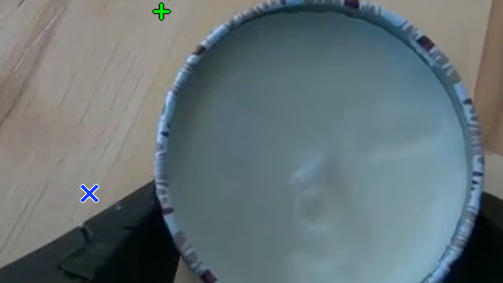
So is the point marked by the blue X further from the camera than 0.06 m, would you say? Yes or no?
yes

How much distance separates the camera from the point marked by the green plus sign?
about 0.134 m

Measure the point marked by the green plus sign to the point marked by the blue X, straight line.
about 0.060 m

